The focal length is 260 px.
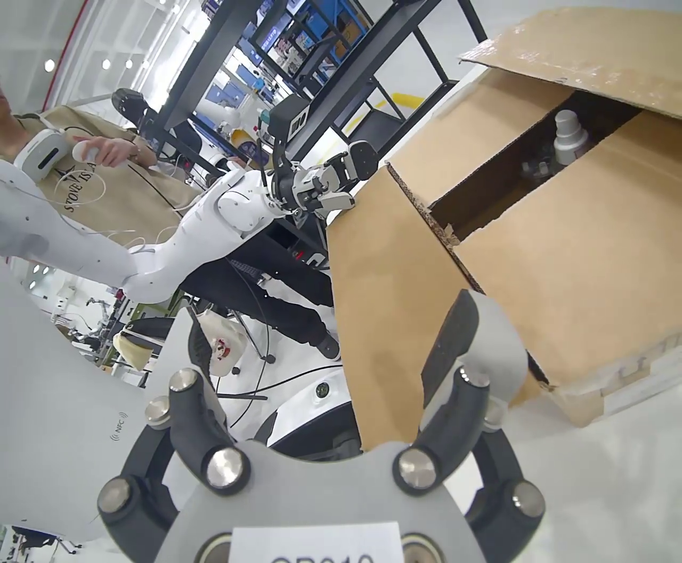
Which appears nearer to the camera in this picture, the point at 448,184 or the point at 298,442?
the point at 448,184

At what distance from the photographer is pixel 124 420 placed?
31.5cm

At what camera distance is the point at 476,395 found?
66mm

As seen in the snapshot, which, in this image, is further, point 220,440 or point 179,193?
point 179,193

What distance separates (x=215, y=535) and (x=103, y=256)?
1.928ft

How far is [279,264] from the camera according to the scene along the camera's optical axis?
1110 mm

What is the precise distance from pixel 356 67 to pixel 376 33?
18.6 cm

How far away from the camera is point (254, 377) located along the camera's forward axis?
5.369 feet

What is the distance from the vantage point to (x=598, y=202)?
0.135 meters

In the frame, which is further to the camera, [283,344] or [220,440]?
[283,344]

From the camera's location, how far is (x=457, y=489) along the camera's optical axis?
0.259m

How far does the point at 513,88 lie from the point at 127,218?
0.949 meters

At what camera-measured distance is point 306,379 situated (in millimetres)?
1366

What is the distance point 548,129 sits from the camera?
21.5cm

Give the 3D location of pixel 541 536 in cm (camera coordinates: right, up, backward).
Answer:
(17.7, -20.9, -19.8)

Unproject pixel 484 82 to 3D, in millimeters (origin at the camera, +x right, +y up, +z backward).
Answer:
(171, 231, -268)

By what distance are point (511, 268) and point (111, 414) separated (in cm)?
44.5
